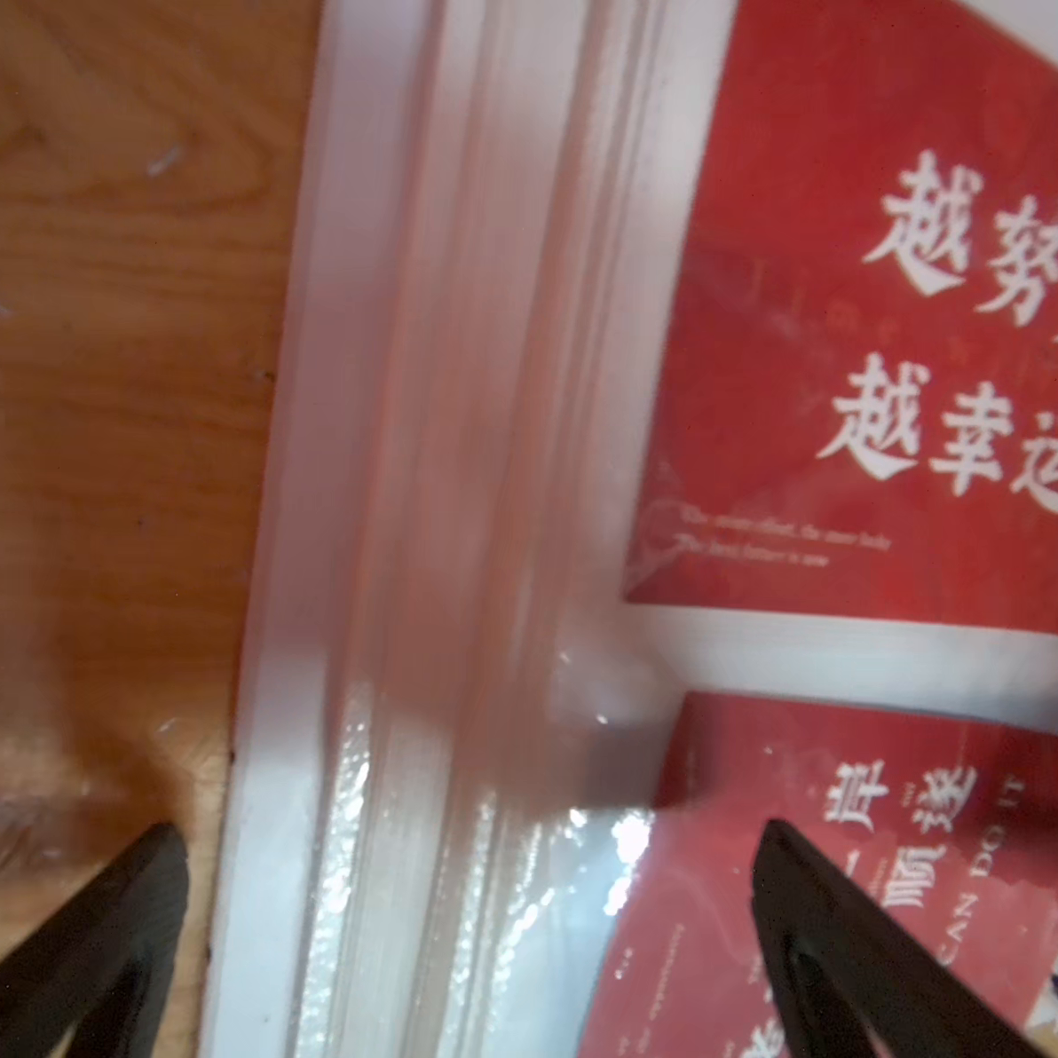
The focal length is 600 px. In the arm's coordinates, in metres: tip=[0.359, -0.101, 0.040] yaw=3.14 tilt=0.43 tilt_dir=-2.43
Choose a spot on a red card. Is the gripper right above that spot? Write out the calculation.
Red card: at (982, 282)
Where the gripper would land: (435, 801)
Offset right in the picture ≈ 0.097 m
Offset up in the picture ≈ 0.086 m
Picture right, in the arm's axes = (cos(yaw), sin(yaw)) = (cos(3.14), sin(3.14)) = (-1.000, 0.002)
Picture up, in the arm's axes = (-sin(yaw), cos(yaw)) = (-0.002, -1.000)
Move = offset right * picture right + offset up * picture up = 0.097 * (-1.000, 0.002) + 0.086 * (-0.002, -1.000) = (-0.097, -0.086) m
New position = tip + move = (0.359, -0.101) + (-0.097, -0.086) = (0.262, -0.187) m
Length of the move = sqrt((-0.097)^2 + (-0.086)^2) = 0.130 m
Lined up (within 0.02 m)? 0.130 >= 0.02, so no
